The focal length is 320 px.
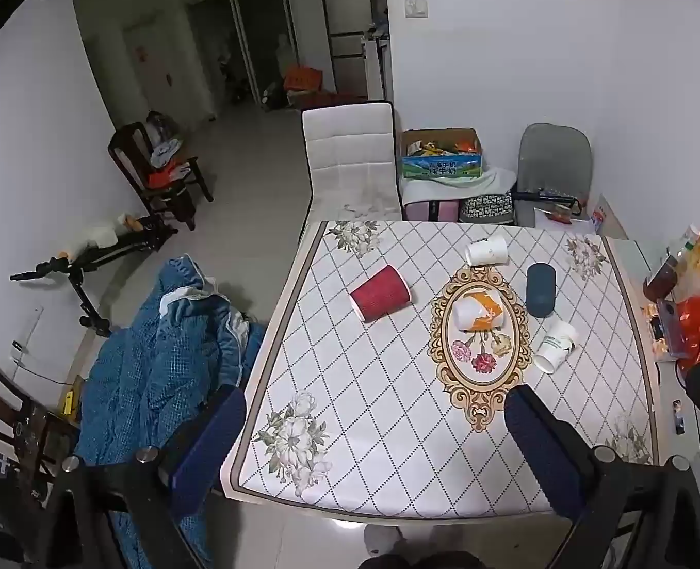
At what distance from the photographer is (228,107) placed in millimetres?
4397

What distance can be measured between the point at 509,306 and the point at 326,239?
49.7 centimetres

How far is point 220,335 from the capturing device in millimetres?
1090

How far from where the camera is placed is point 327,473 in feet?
1.564

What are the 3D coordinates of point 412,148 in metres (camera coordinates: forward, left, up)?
(1.355, -0.284, 0.636)

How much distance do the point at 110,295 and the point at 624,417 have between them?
9.293 feet

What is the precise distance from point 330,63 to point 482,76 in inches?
120.63

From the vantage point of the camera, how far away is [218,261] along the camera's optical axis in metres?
1.986

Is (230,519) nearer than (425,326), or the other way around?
(425,326)

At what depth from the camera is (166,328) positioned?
95.5cm

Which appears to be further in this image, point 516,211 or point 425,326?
point 516,211

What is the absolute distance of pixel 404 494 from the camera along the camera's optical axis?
1.430ft

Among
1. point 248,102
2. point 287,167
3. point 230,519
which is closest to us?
point 230,519

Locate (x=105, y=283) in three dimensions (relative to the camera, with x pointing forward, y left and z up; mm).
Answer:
(1973, 1964, 20)

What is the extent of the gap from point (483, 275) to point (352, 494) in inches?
21.76

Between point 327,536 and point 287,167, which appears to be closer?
point 327,536

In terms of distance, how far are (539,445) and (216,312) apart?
118.0cm

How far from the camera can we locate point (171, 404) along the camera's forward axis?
0.882m

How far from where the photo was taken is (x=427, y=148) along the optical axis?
4.369ft

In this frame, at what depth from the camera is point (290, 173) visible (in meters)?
2.586

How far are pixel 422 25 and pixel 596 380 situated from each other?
1.370 meters

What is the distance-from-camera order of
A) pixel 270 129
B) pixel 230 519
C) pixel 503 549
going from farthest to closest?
pixel 270 129, pixel 230 519, pixel 503 549

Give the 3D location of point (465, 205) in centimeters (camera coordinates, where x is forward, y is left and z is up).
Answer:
(128.7, -50.0, 35.1)
